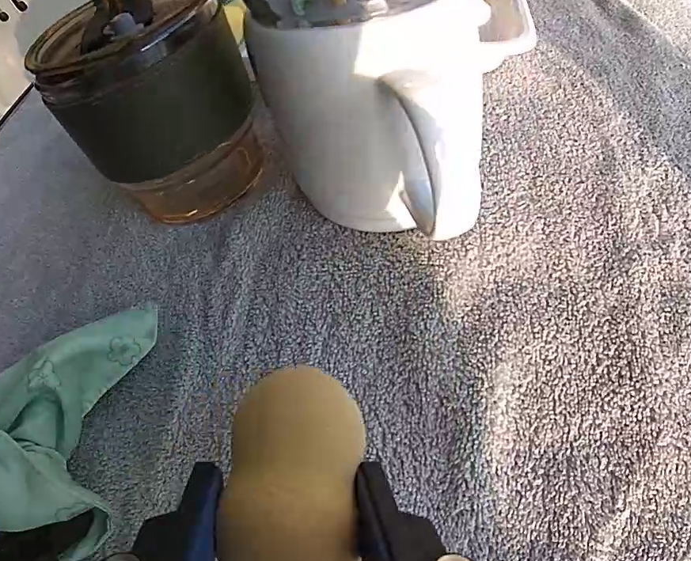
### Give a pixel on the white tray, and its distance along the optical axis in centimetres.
(506, 10), 27 cm

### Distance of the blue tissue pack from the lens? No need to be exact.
I can't spot any blue tissue pack.

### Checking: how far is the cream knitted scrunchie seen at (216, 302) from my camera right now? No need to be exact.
I'd need a view that shows the cream knitted scrunchie, and this one doesn't.

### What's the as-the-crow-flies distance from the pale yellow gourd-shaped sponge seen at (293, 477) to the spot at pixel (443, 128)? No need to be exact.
10 cm

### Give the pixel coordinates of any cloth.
(32, 445)

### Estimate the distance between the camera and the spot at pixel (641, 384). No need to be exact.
15 cm

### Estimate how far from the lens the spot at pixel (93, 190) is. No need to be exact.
28 cm

